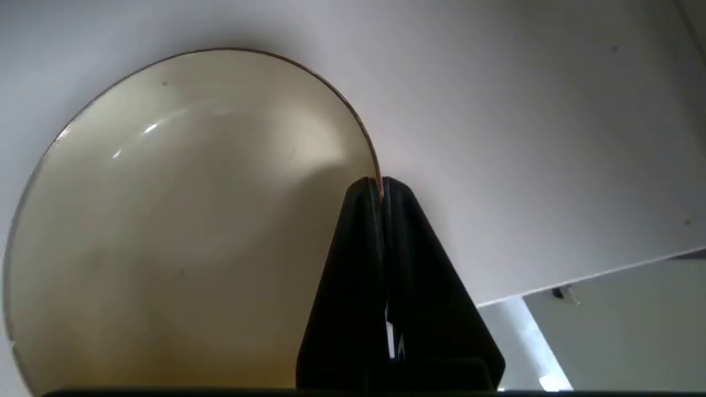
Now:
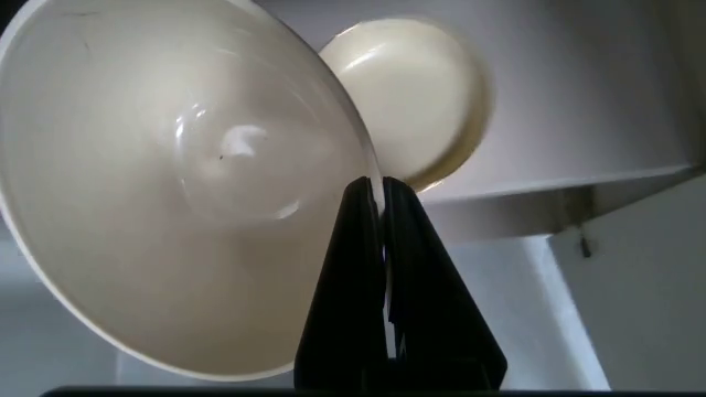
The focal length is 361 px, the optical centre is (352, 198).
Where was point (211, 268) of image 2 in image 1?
out of view
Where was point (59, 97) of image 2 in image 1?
out of view
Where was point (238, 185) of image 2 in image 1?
out of view
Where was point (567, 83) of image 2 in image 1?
[514, 102]
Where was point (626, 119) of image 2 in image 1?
[606, 154]
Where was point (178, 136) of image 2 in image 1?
out of view
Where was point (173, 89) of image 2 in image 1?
out of view
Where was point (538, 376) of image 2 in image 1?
out of view
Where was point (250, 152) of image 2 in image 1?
out of view
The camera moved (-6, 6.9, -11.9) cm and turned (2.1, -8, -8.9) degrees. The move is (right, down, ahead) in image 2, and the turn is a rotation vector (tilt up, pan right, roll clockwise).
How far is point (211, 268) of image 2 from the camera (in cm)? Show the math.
Same point in image 1: out of view, so can't triangulate
Estimated depth: about 18.9 cm
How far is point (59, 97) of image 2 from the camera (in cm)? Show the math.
Same point in image 1: out of view, so can't triangulate
Estimated depth: about 15.1 cm
